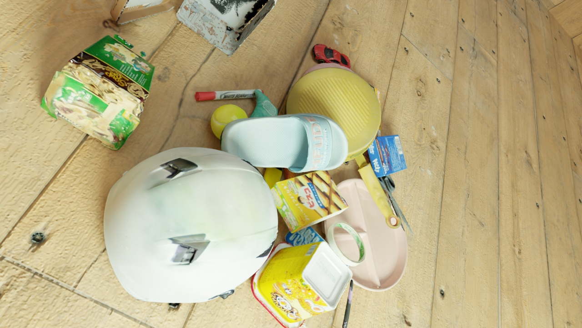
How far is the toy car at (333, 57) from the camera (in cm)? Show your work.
Opposite edges: (312, 52), (349, 59)
Physical span across the line of sight ≈ 8.9 cm
Span in pixels = √((349 - 312)² + (59 - 52)²) = 38 px
Focal length ≈ 420 px
Depth = focal length · physical span / span in pixels = 420 · 8.9 / 38 = 98.4 cm
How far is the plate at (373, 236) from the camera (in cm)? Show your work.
Opposite edges: (337, 185), (396, 283)
Physical span across the line of sight ≈ 23.3 cm
Span in pixels = √((396 - 337)² + (283 - 185)²) = 114 px
Depth = focal length · physical span / span in pixels = 420 · 23.3 / 114 = 85.8 cm
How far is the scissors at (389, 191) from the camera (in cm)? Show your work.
Opposite edges: (383, 175), (412, 234)
Physical span across the line of sight ≈ 14.2 cm
Span in pixels = √((412 - 383)² + (234 - 175)²) = 66 px
Depth = focal length · physical span / span in pixels = 420 · 14.2 / 66 = 90.4 cm
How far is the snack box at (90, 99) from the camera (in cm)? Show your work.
Opposite edges: (126, 41), (78, 129)
Physical span across the line of sight ≈ 14.4 cm
Span in pixels = √((126 - 78)² + (129 - 41)²) = 100 px
Depth = focal length · physical span / span in pixels = 420 · 14.4 / 100 = 60.5 cm
